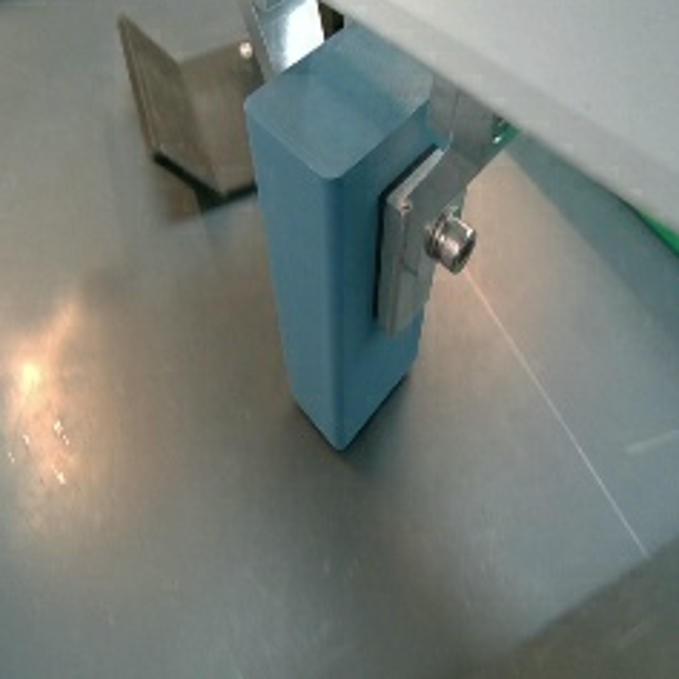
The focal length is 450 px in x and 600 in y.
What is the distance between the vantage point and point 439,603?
15.4 cm

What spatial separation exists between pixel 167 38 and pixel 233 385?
0.837 feet

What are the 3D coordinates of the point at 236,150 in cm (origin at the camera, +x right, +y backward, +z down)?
(-6.1, -26.5, -8.4)

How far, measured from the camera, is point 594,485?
17.1cm

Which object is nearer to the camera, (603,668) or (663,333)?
(603,668)

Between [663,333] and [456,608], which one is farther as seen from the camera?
[663,333]

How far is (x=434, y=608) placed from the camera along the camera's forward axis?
0.153 m

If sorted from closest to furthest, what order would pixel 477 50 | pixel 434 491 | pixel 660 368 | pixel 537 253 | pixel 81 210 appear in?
1. pixel 477 50
2. pixel 434 491
3. pixel 660 368
4. pixel 537 253
5. pixel 81 210

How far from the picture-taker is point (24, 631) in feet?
0.504

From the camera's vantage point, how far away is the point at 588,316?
0.684 ft

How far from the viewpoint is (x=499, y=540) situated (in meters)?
0.163

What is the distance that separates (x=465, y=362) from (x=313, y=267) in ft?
0.321

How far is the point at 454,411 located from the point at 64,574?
0.158 m

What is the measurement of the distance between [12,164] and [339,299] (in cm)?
26.4

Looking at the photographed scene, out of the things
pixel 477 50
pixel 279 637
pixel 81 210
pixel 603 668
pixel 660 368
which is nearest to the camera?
pixel 477 50

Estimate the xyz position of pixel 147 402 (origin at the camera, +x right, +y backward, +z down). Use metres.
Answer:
(-0.085, -0.195, 0.021)

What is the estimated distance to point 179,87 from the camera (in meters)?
0.290

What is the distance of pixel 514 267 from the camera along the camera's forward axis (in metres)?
0.224

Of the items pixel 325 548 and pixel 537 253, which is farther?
pixel 537 253

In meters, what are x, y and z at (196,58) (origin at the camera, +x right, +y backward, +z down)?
(-0.101, -0.315, -0.149)

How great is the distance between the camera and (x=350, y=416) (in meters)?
0.173

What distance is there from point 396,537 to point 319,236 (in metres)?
0.093

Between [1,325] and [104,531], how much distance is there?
11.0cm
